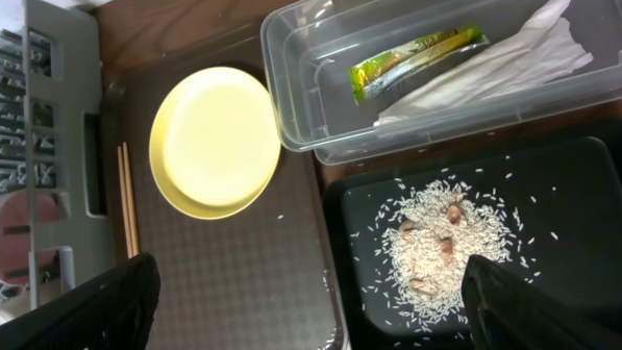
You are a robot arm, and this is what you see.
- range to the black tray at column 583, row 160 from gripper tips (centimetres): 32.3
